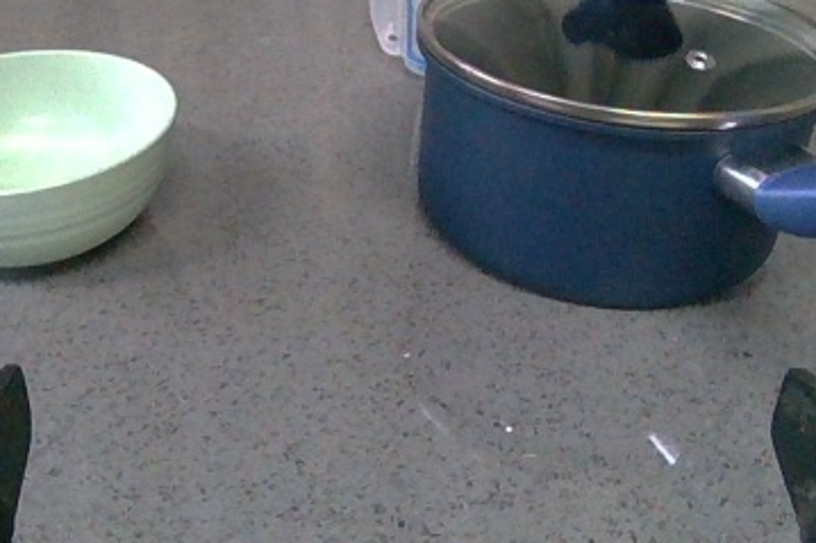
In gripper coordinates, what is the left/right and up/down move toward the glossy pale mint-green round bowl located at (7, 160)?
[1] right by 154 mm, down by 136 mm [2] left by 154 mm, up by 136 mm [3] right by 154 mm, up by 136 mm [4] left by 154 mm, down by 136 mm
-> [4] left by 154 mm, down by 136 mm
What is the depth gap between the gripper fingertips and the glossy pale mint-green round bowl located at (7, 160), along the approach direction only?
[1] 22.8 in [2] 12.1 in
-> [2] 12.1 in
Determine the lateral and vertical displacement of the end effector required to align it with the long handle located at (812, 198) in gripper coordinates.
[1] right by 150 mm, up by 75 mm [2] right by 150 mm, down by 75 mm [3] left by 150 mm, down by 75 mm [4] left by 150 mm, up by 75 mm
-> [2] right by 150 mm, down by 75 mm
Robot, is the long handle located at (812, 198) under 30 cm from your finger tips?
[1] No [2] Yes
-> [2] Yes
